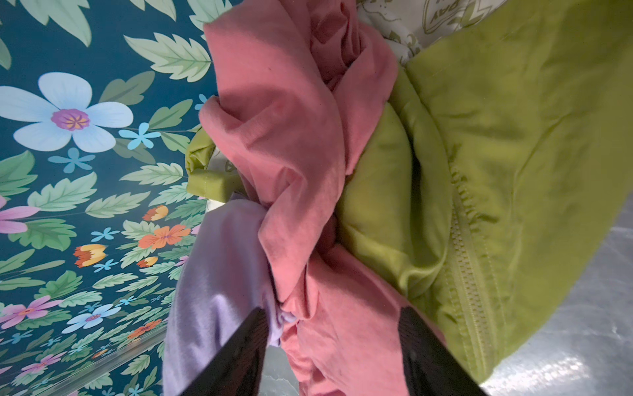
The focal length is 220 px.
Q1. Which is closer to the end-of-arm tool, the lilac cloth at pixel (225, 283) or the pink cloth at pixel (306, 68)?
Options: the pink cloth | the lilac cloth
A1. the lilac cloth

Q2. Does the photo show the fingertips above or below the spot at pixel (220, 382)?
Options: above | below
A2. above

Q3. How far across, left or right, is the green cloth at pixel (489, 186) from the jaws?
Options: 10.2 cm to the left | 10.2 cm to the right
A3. 10.2 cm to the right

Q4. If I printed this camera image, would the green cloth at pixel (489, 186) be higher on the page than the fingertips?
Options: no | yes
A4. yes

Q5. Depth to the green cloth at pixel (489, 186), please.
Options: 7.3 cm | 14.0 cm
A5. 14.0 cm

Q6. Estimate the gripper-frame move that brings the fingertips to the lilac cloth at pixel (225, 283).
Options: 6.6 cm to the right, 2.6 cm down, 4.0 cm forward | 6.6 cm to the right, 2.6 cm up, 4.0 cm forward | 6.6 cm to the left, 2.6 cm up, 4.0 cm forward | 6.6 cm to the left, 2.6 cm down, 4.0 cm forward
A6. 6.6 cm to the left, 2.6 cm down, 4.0 cm forward

